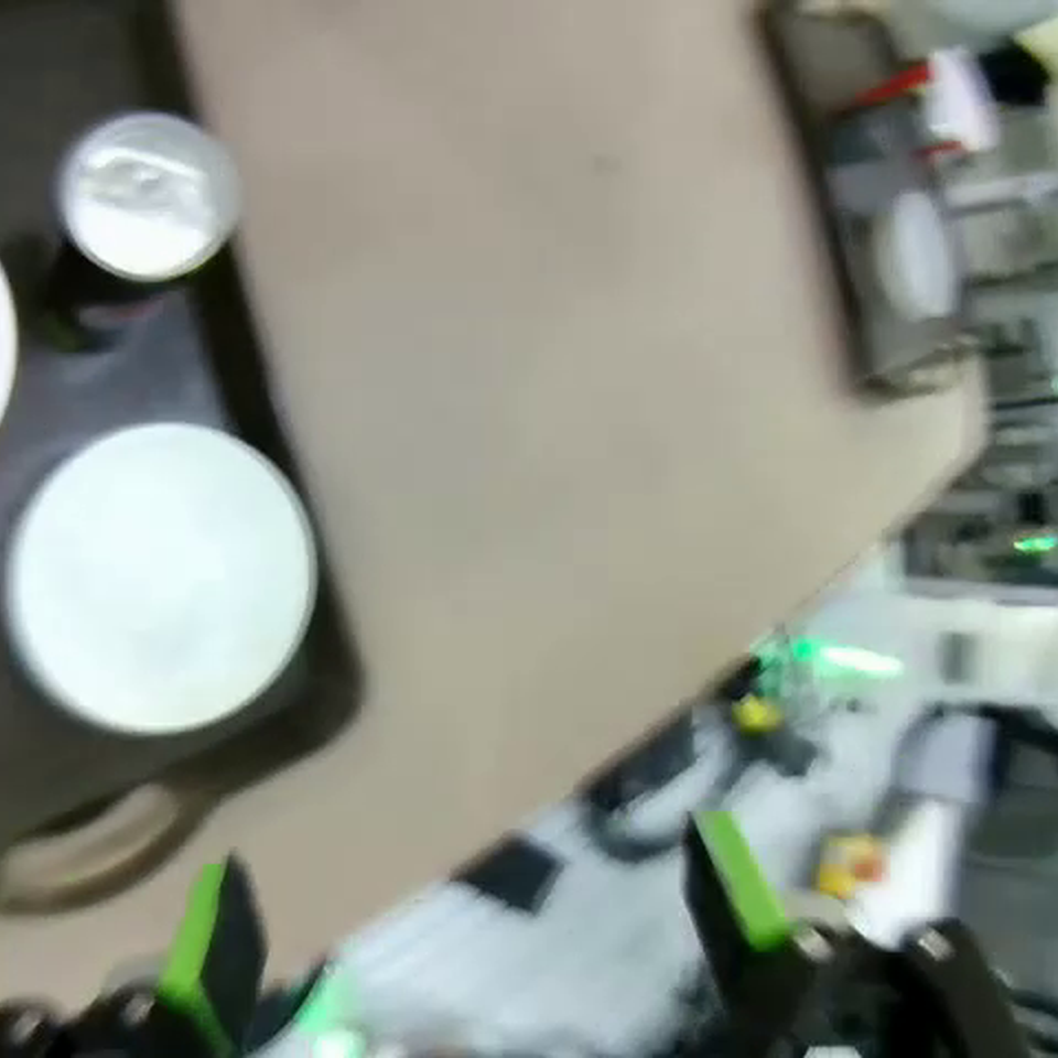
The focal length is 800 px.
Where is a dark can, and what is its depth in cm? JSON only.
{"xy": [146, 186], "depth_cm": 22.5}
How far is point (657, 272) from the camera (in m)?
0.490
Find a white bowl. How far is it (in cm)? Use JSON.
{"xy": [159, 563], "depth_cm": 31.8}
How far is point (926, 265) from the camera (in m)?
0.662
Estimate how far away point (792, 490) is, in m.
0.584
